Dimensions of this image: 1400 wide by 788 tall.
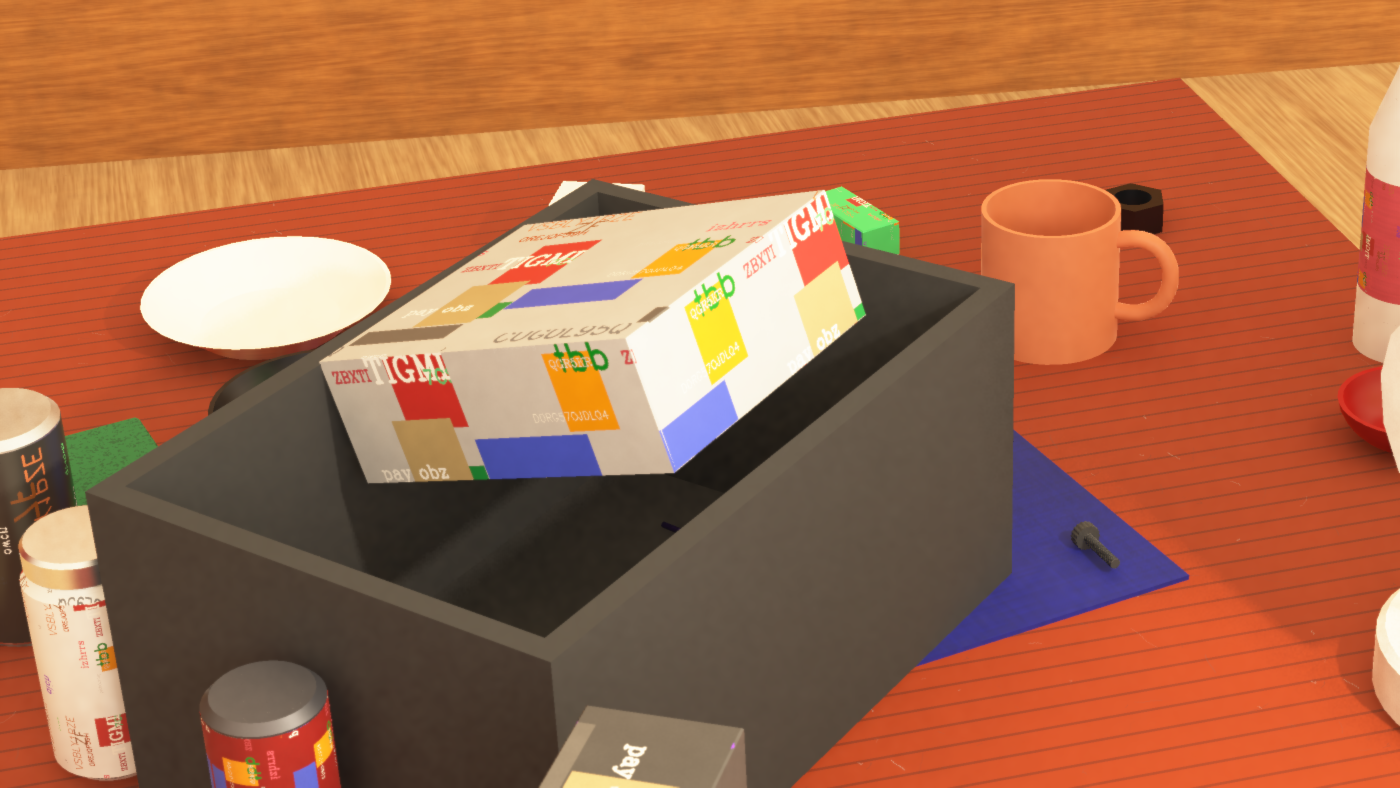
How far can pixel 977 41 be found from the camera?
388.4cm

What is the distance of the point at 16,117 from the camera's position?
3.812 m

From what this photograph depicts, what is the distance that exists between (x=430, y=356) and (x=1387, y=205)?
0.614 meters

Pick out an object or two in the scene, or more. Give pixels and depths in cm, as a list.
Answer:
- bolt [1090, 539]: 141.9 cm
- box [597, 343]: 117.5 cm

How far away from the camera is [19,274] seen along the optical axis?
5.876 feet

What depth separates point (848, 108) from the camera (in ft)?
12.798

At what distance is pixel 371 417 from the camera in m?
1.286

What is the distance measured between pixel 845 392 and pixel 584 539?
0.167m

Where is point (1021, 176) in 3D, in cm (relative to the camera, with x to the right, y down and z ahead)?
(22.2, -15.0, 185.3)

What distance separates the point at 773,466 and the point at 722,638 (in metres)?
0.079

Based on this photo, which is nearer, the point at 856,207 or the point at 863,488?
the point at 863,488

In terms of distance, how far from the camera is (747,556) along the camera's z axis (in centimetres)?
117.2

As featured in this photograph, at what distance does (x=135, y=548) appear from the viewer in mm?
1191

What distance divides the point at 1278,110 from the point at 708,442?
2778mm

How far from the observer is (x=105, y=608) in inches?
48.96

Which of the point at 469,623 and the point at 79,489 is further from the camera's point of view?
the point at 79,489

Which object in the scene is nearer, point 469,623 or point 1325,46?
point 469,623

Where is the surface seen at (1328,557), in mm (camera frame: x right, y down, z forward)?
(331, 86, 1416)
